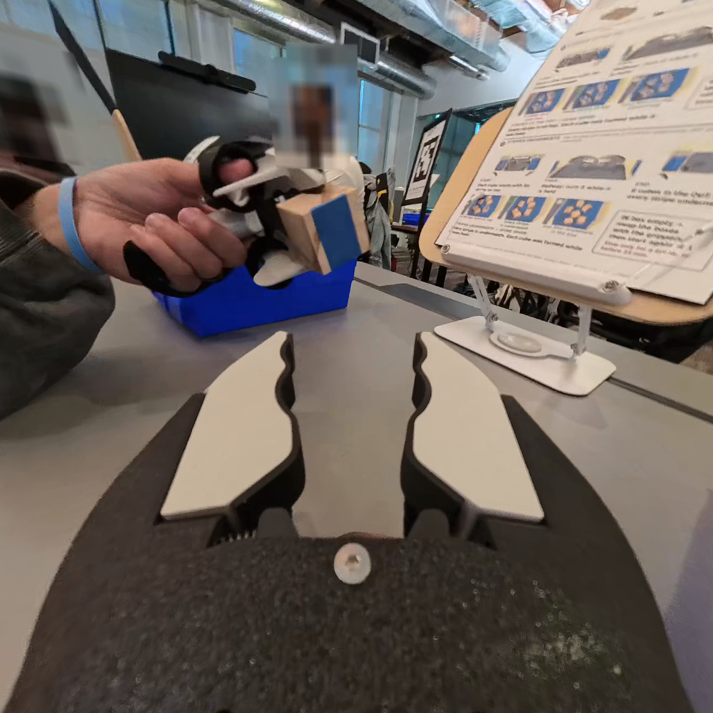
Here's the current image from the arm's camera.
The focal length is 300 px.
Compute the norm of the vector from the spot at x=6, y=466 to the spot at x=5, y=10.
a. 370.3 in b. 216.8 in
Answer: b
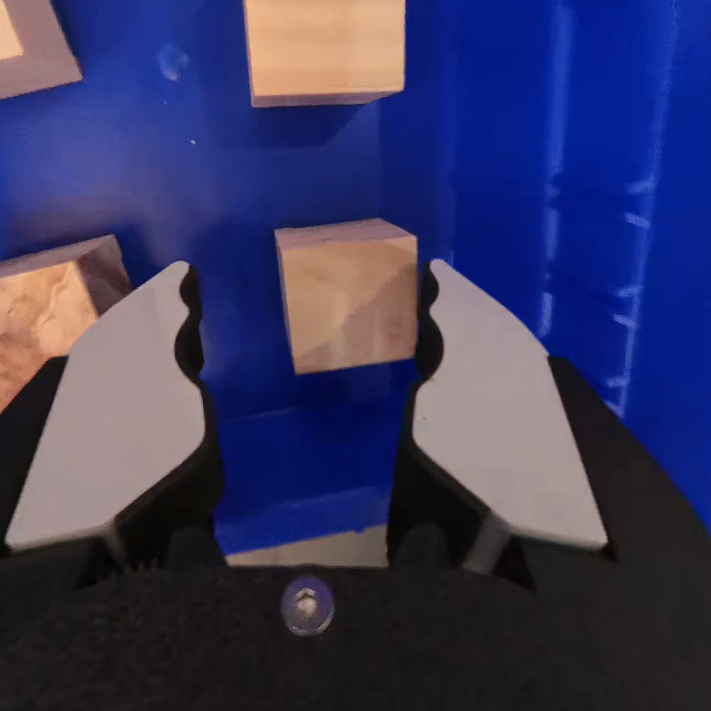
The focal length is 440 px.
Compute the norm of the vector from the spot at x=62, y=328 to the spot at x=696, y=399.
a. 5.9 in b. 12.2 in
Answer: a
